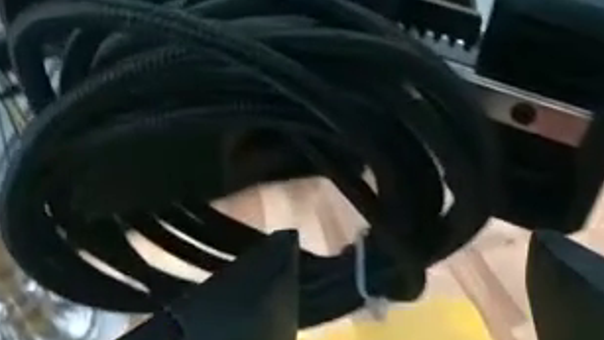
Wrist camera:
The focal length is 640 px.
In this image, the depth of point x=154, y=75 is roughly 104 millimeters.
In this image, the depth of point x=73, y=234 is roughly 116 millimeters.
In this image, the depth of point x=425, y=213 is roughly 119 millimeters.
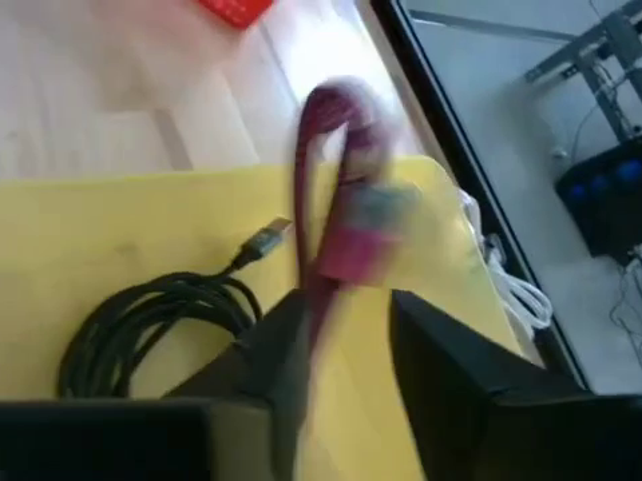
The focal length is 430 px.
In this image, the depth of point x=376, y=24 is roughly 390 millimeters.
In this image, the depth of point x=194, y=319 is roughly 218 millimeters.
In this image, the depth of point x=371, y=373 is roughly 281 millimeters.
